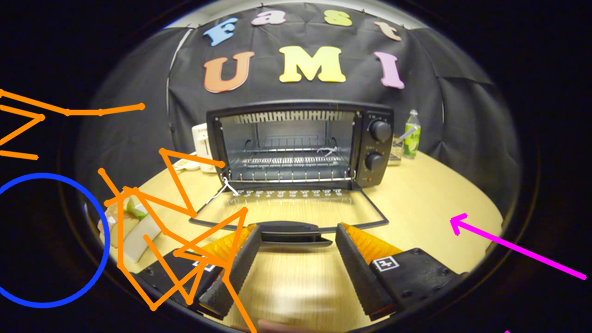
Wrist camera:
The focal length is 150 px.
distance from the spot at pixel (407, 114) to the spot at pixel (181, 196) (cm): 105.0
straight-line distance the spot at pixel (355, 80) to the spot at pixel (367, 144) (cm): 60.9
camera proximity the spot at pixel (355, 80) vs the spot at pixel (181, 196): spot at pixel (181, 196)
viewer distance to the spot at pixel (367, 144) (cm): 23.9
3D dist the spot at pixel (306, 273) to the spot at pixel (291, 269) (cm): 1.9
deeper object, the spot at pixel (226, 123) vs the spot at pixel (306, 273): spot at pixel (226, 123)
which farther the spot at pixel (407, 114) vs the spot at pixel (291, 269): spot at pixel (407, 114)
